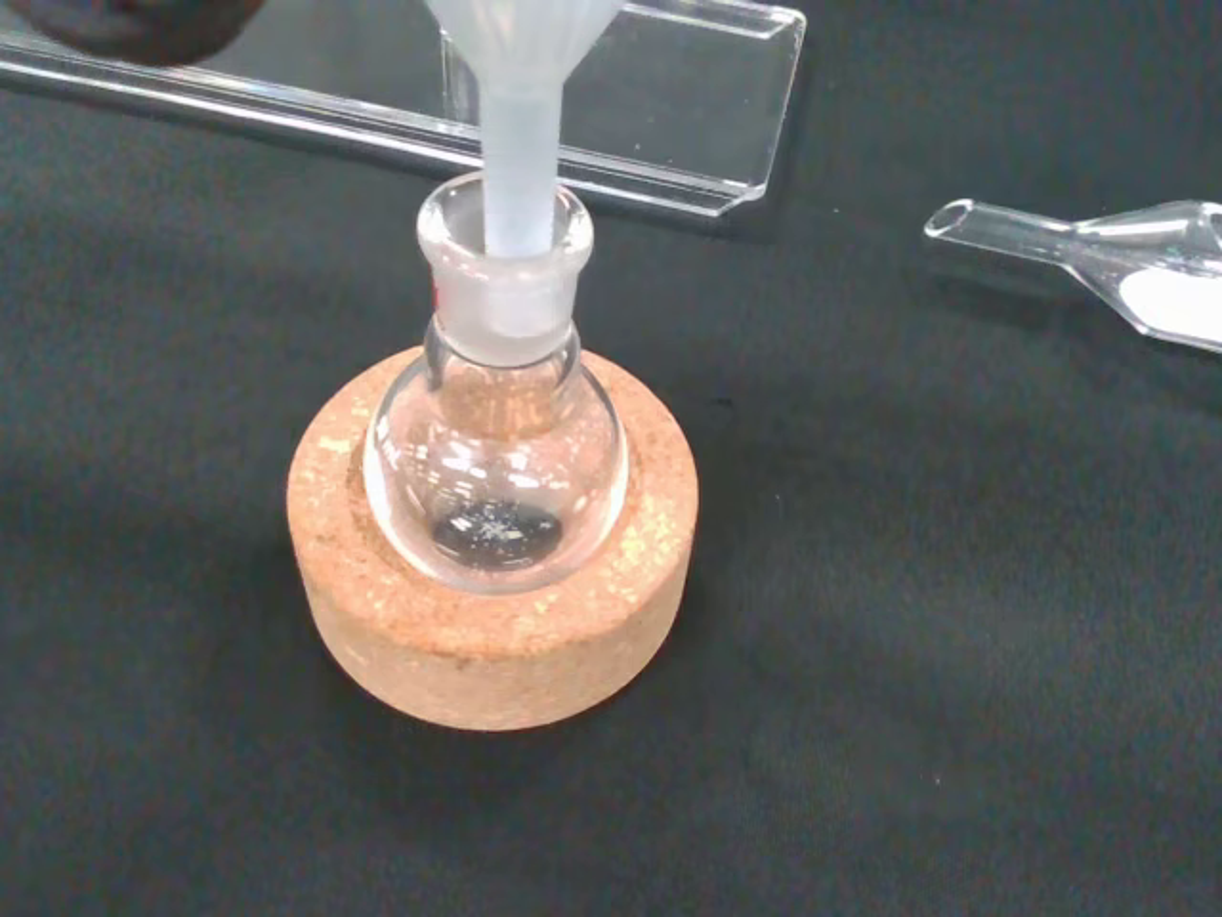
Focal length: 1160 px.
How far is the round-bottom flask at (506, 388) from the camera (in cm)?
21.0
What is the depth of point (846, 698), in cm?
23.2
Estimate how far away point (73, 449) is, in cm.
25.5
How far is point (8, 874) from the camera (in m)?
0.199
